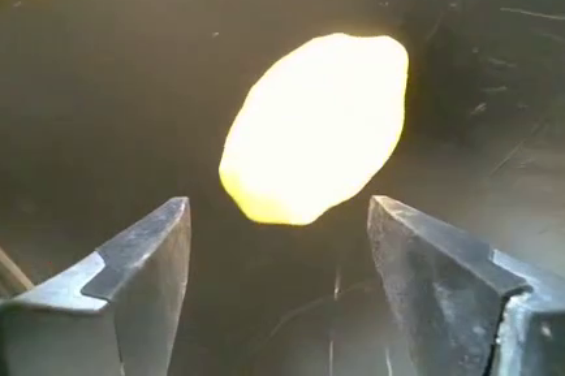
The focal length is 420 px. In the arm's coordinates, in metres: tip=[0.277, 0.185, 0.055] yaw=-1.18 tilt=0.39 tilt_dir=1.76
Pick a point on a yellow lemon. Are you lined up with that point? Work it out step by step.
Yellow lemon: at (314, 130)
Where the gripper would land: (309, 182)
Gap right in the picture ≈ 0.000 m
Gap up in the picture ≈ 0.015 m
Picture right, in the arm's axes = (cos(yaw), sin(yaw)) = (cos(-1.18), sin(-1.18)) = (0.381, -0.925)
Picture up, in the arm's axes = (-sin(yaw), cos(yaw)) = (0.925, 0.381)
Move = gap right × picture right + gap up × picture up = 0.000 × (0.381, -0.925) + 0.015 × (0.925, 0.381) = (0.014, 0.006) m
Goal = tip + move = (0.277, 0.185) + (0.014, 0.006) = (0.291, 0.191) m
Distance to move = √(0.014² + 0.006²) = 0.015 m
Lined up (within 0.02 m)? 0.015 < 0.02, so yes
